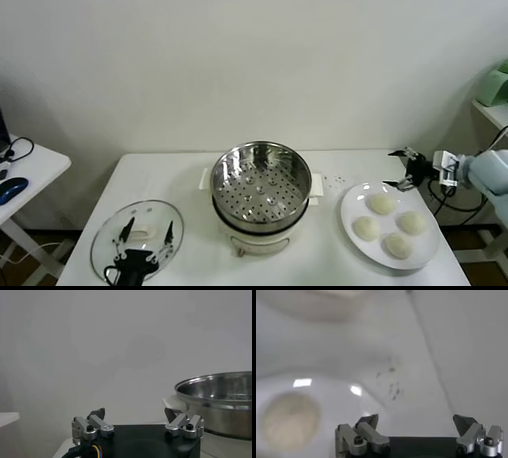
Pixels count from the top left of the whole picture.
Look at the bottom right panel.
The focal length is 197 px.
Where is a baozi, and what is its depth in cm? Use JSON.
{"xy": [289, 419], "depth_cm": 31.0}
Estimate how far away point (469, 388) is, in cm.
49.4
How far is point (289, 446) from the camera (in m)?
0.300
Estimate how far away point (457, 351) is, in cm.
52.3
